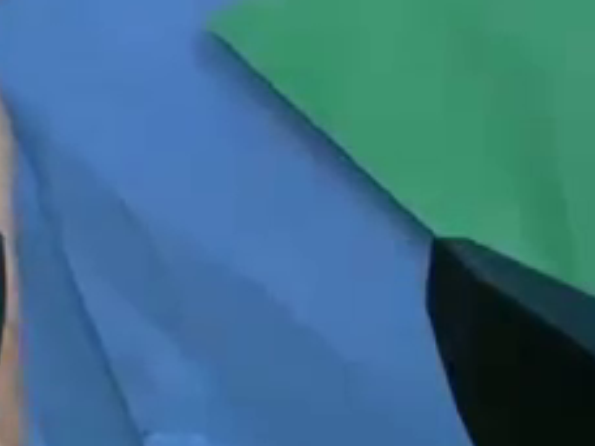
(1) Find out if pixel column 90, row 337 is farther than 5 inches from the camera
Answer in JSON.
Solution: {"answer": true}
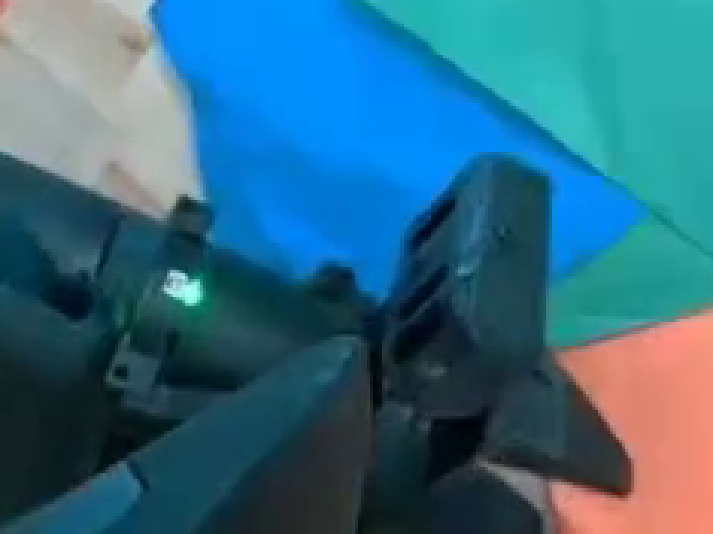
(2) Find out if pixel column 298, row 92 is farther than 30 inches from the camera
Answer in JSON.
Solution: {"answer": false}
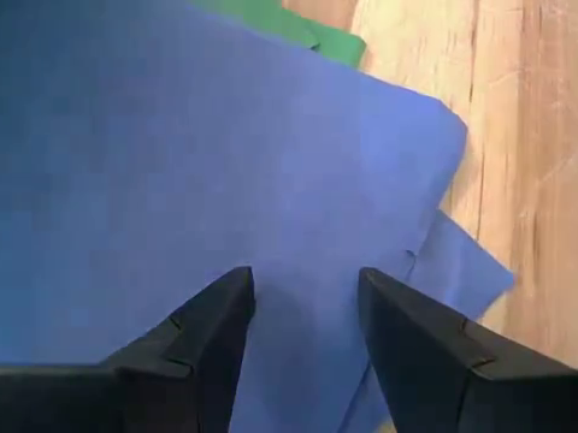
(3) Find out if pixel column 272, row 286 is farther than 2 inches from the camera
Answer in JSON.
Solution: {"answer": true}
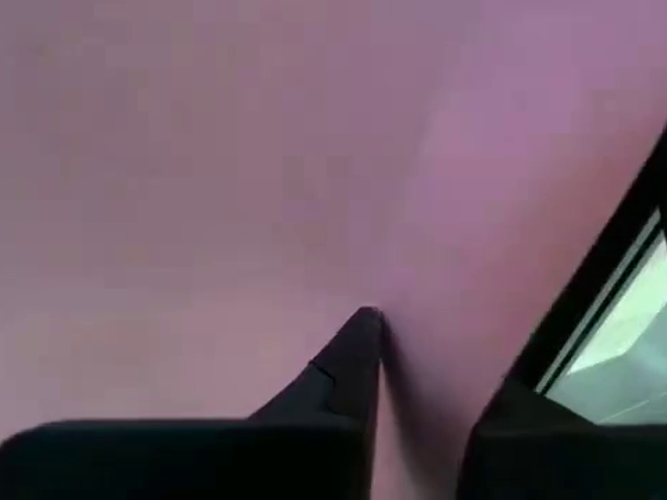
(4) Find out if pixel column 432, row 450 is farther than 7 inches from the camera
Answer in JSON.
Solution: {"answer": false}
